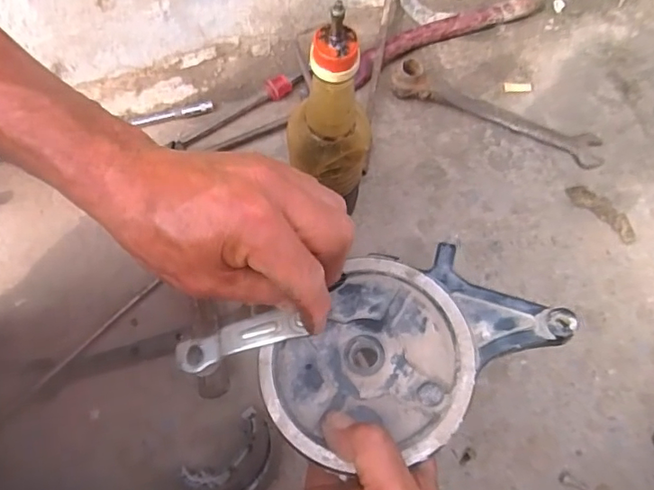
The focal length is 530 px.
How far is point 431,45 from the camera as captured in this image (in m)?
0.701

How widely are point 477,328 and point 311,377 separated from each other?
0.103 m

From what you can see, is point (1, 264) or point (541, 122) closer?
point (1, 264)

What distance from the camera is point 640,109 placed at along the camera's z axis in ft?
2.278

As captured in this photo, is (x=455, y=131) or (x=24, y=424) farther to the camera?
(x=455, y=131)

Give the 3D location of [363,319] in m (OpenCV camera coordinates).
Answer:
(0.022, 0.046, 0.328)

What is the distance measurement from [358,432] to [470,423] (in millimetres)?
325

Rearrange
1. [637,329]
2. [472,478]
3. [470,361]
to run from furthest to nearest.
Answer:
[637,329] → [472,478] → [470,361]

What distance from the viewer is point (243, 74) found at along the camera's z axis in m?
0.685

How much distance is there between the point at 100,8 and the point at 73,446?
51.1cm

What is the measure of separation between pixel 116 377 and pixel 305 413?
1.103 ft

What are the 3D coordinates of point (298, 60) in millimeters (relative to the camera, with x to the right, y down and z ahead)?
(-37, -238, 687)

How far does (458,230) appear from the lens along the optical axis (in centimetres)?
64.0

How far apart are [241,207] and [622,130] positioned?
0.611 m

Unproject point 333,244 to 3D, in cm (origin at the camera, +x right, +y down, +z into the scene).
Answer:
(0.4, 0.0, 28.8)

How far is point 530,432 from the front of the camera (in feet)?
1.842

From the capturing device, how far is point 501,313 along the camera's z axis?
316 millimetres

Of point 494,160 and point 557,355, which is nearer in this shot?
point 557,355

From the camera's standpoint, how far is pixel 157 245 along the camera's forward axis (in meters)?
0.265

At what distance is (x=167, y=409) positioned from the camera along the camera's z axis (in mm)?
556

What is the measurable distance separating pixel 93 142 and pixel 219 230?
0.263ft

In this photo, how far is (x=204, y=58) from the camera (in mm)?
684

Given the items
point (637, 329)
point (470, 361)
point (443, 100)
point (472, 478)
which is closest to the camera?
point (470, 361)
